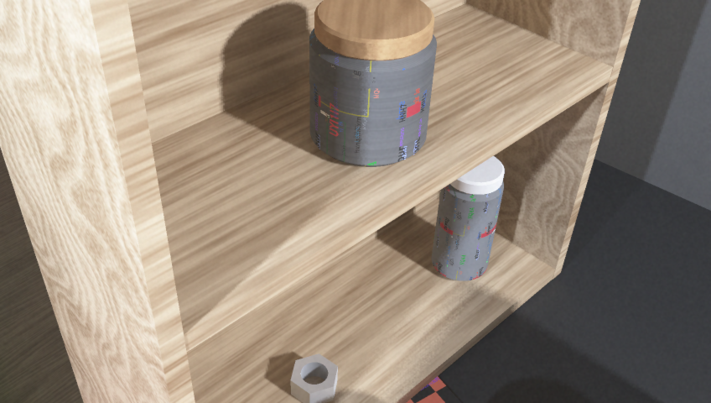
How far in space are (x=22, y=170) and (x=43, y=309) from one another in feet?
5.001

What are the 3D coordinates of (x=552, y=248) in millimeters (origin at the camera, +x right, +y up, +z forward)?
(209, -50, 801)

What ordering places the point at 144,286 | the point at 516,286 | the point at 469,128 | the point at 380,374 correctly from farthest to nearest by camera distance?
the point at 516,286 > the point at 380,374 > the point at 469,128 > the point at 144,286

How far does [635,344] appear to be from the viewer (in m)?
0.758

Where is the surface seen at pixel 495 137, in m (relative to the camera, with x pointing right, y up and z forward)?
(0.104, 0.048, 0.567)

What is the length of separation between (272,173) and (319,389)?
22.8 cm

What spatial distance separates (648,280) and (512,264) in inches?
6.02

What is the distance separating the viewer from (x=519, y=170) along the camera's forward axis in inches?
31.01

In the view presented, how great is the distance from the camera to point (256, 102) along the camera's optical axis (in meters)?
0.592

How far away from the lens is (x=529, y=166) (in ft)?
2.543

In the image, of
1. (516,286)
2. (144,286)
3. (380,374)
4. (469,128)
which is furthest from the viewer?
(516,286)

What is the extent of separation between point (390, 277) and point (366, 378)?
0.433 ft

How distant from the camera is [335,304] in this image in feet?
2.501

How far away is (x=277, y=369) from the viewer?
2.289 feet

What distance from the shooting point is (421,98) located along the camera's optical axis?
0.508m

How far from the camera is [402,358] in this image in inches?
28.05

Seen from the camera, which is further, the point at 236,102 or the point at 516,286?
the point at 516,286

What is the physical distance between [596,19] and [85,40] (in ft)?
1.570

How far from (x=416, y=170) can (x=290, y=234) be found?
0.109m

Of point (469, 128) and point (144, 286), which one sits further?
point (469, 128)

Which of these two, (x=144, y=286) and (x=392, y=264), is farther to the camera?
(x=392, y=264)

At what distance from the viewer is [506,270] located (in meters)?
0.808

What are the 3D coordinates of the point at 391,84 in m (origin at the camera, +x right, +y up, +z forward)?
(0.023, 0.075, 0.485)
